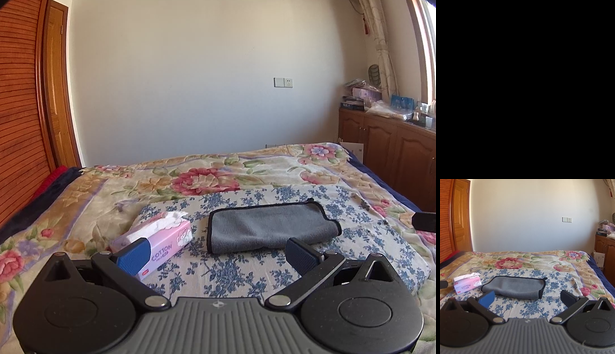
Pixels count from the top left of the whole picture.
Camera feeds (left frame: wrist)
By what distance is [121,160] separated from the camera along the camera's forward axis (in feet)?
6.12

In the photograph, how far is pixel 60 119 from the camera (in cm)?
143.5

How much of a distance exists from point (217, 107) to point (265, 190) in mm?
1270

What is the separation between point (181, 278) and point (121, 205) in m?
0.45

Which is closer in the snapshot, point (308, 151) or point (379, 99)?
point (308, 151)

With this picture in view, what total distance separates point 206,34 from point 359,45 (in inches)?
62.12

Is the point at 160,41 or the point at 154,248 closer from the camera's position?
the point at 154,248

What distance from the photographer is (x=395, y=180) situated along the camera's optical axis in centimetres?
110.7

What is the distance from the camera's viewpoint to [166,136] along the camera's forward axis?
181.8 centimetres

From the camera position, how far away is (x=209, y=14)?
1.42m

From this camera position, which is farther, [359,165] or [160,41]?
[160,41]

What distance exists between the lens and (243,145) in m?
1.89

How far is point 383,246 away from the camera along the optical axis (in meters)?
0.36

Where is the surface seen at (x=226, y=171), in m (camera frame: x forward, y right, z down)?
(0.938, 0.036, -0.025)

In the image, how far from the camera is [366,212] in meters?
0.50

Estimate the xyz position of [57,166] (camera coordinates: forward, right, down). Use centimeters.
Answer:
(81.5, -79.7, -6.9)

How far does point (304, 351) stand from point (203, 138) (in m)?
1.86
